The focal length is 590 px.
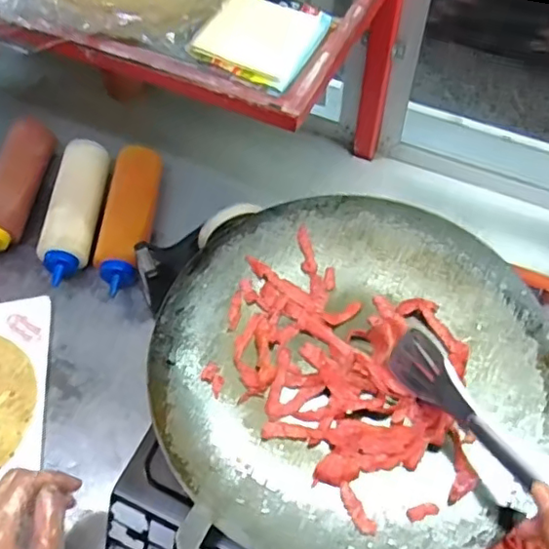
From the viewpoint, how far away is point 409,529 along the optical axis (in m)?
0.42

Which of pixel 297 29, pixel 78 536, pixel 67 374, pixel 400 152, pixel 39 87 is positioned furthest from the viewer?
pixel 39 87

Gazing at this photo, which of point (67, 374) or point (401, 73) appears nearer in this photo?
point (67, 374)

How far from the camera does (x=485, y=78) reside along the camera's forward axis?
254.6 cm

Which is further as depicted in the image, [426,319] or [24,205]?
[24,205]

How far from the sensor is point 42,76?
3.063ft

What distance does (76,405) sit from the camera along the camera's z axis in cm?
63.4

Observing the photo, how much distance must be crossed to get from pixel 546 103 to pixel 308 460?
96.47 inches

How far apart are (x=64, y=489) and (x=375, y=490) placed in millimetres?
254

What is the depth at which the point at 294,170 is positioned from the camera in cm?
86.0

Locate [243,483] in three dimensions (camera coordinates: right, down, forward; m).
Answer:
(-0.024, 0.158, 0.439)

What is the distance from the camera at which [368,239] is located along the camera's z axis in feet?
1.84

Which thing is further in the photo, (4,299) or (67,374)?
(4,299)

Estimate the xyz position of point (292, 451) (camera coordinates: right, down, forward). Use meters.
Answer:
(0.014, 0.139, 0.457)

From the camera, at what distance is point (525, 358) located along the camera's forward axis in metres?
0.49

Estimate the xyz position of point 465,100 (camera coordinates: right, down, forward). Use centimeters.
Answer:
(82.0, -74.4, 253.1)

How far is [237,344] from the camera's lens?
50.8 cm

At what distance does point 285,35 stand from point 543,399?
38.0cm

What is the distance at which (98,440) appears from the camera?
2.019 ft

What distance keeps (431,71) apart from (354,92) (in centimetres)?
203.3

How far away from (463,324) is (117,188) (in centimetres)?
45.4

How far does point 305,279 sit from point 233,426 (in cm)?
15.4

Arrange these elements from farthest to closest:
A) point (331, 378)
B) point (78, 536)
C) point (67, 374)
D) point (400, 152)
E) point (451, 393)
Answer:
point (400, 152), point (67, 374), point (78, 536), point (331, 378), point (451, 393)
